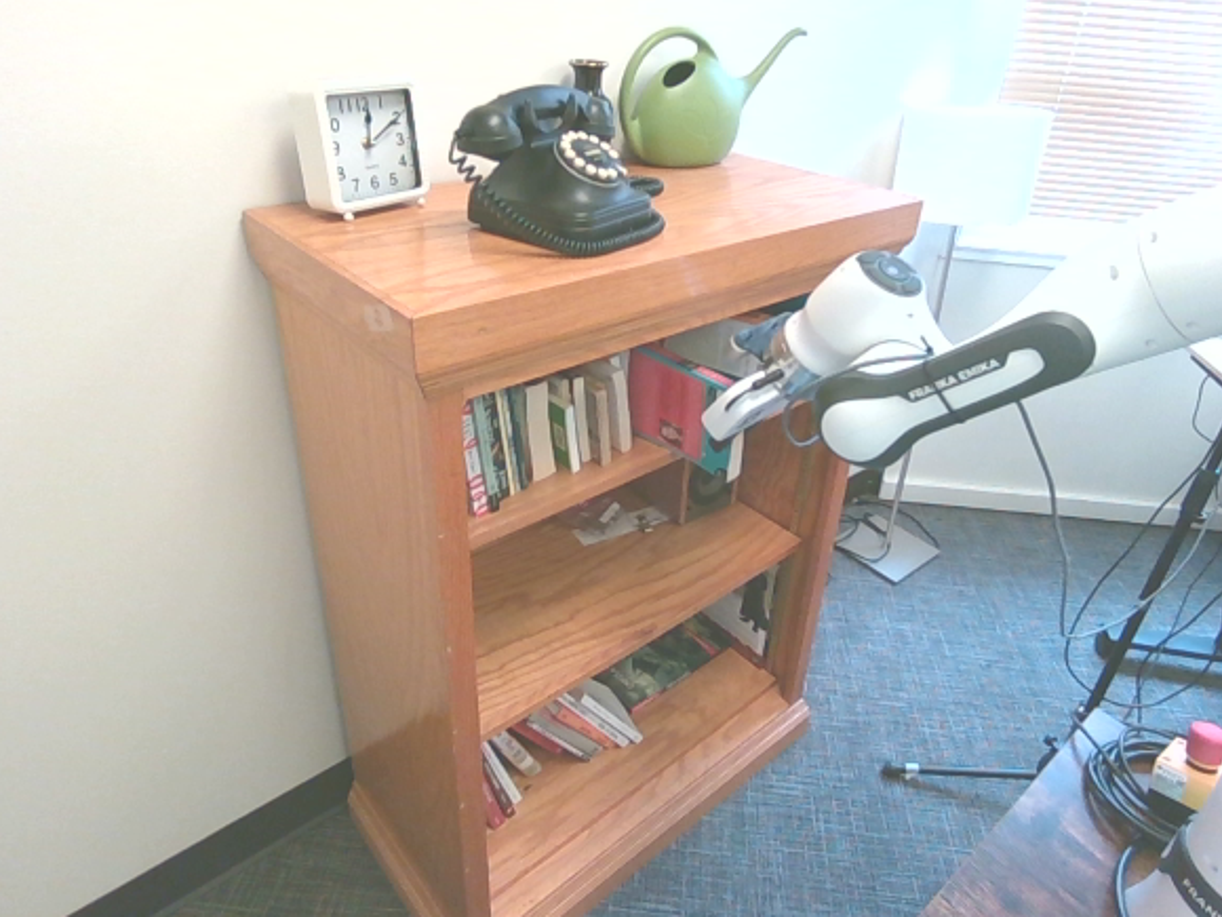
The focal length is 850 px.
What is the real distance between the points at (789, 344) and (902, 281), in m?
0.14
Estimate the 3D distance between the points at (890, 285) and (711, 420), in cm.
24.1
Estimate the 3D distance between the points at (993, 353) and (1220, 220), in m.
0.17
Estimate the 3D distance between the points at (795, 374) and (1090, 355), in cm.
30.0
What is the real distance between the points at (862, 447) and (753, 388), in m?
0.15
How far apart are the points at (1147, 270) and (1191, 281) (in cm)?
2.9
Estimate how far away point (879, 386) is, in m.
0.76
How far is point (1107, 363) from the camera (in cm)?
66.8
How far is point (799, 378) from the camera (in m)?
0.90
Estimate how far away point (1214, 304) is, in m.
0.61
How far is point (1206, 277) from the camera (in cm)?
60.7
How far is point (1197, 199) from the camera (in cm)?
62.7
